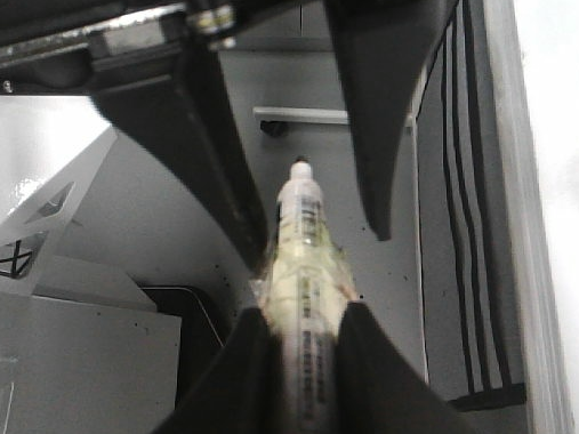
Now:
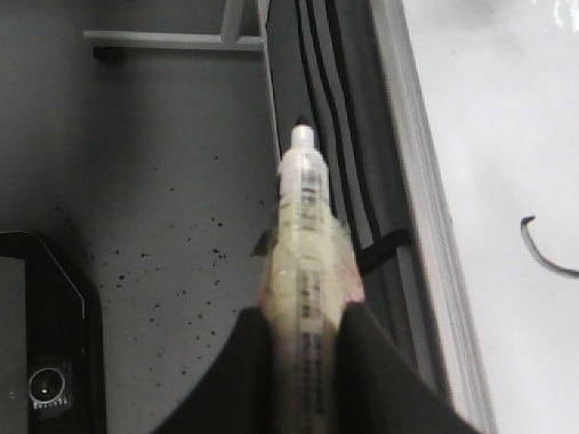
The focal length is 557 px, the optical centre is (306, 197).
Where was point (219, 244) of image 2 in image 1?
hidden
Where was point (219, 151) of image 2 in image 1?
[366, 223]
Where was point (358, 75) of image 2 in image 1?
[496, 207]
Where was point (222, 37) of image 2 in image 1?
hidden
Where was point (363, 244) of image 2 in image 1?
[493, 384]
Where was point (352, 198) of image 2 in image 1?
[483, 329]
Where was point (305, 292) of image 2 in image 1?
moved
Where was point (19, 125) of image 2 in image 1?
hidden
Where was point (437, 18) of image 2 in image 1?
[574, 192]
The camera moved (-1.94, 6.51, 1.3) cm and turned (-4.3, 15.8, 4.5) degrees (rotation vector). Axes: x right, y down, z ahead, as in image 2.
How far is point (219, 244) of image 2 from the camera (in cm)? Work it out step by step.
Same point in image 1: hidden, so can't triangulate
Depth by eye ≈ 110.6 cm
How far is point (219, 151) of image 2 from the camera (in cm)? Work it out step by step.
Same point in image 1: (366, 223)
Lens distortion: small
Corrected for the turn = (366, 223) rotated by (4.3, -15.8, -4.5) degrees = (212, 182)
Parallax in y = 182 - 151 = 31 px
Pixels from centre = 182 - 197 = -15 px
Depth = (focal length · move down - pixels from centre · move ahead) / parallax = (557 · 6.51 - (-15) · 1.3) / 31 = (3626.07 - (-19.5)) / 31 = 3645.57 / 31 = 117.6 cm
